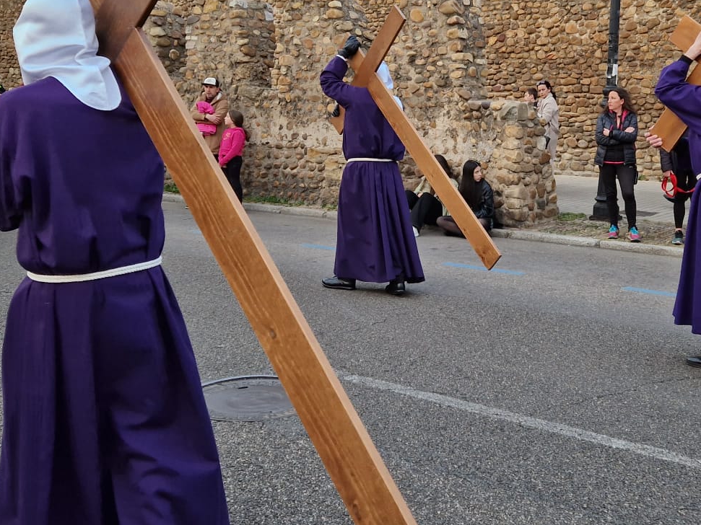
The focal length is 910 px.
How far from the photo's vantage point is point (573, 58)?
17860mm

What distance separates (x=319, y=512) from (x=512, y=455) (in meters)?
0.94

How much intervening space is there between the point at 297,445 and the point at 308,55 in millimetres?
10638

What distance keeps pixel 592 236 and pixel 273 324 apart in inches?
360

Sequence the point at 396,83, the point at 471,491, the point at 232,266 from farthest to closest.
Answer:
the point at 396,83 > the point at 471,491 > the point at 232,266

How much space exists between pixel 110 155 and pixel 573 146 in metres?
16.2

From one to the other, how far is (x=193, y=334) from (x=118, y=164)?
355 centimetres

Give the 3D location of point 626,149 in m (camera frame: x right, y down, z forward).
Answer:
(3.35, -1.37, 10.68)

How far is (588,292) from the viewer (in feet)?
25.1

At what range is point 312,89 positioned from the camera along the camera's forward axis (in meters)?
14.0

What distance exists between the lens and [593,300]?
24.0 ft

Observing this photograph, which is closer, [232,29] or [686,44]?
[686,44]

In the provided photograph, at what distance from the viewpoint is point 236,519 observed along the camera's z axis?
346 centimetres

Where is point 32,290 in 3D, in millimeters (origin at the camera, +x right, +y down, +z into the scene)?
(-913, 73, 2804)

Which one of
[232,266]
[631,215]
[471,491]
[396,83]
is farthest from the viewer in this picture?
[396,83]

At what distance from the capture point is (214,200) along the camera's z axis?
7.74 ft

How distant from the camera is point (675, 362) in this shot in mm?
5453

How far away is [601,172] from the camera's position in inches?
433

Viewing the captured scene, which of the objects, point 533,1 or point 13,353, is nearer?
point 13,353

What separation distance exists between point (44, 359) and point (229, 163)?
428 inches

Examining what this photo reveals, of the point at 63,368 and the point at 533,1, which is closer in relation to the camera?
the point at 63,368

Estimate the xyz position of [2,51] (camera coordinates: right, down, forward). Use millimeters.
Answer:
(-11437, -7082, 31426)

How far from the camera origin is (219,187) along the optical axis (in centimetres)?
236
